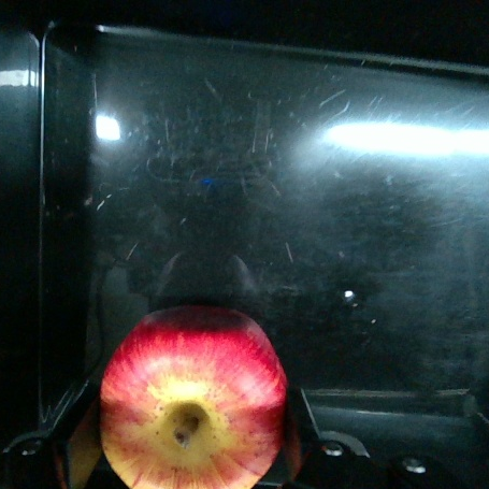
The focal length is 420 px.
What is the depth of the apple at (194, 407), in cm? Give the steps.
Physical span ≈ 6.1 cm
Opposite edges: (101, 407), (284, 407)
Span in pixels = 284 - 101 = 183 px
Depth = focal length × physical span / span in pixels = 420 × 6.1 / 183 = 14.0 cm
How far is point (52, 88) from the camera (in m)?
0.180
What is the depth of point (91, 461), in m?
0.142
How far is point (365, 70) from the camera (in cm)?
17.8
